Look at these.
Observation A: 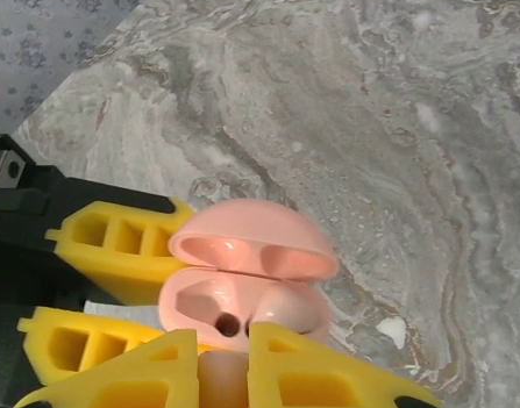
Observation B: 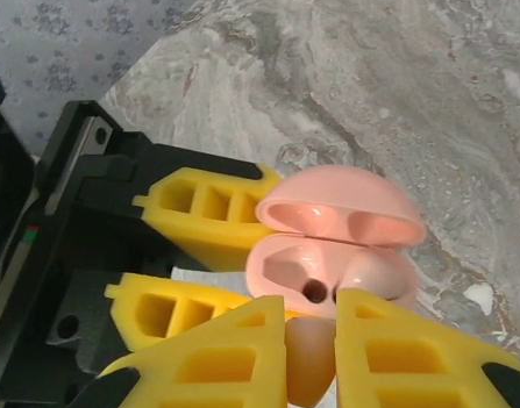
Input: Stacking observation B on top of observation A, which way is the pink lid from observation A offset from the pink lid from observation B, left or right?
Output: Left.
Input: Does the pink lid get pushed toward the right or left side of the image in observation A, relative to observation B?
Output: Left.
